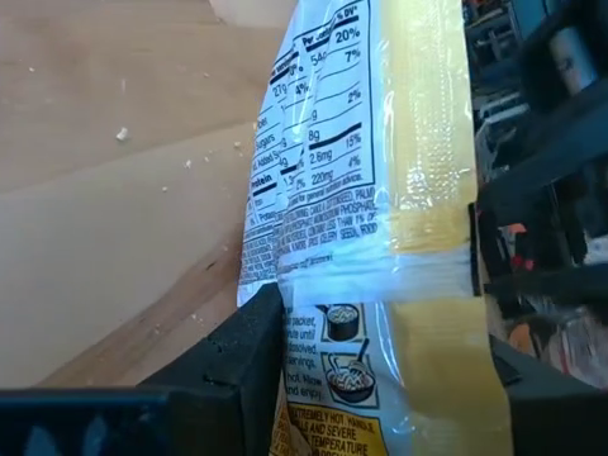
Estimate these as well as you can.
From the camera's viewpoint, is the surface at (128, 145) closer in than the surface at (324, 114)? (yes/no)
=> No
From the camera, how far is the surface at (127, 41)? [cm] No need to be exact.
=> 14
If I drew a straight line from the surface at (127, 41) to the surface at (438, 33), how long would it be? [cm] No need to be exact.
=> 11
Tell me the distance between the camera and the surface at (430, 88). [cm] No need to be exact.
=> 7
Is it more than 10 centimetres from the camera to the surface at (438, 295)? (yes/no)
=> No
How far does the surface at (438, 33) lie from the point of view of this shot? [cm] No need to be exact.
=> 7
Looking at this photo, what's the depth of the surface at (436, 428)? [cm] No need to be exact.
=> 6
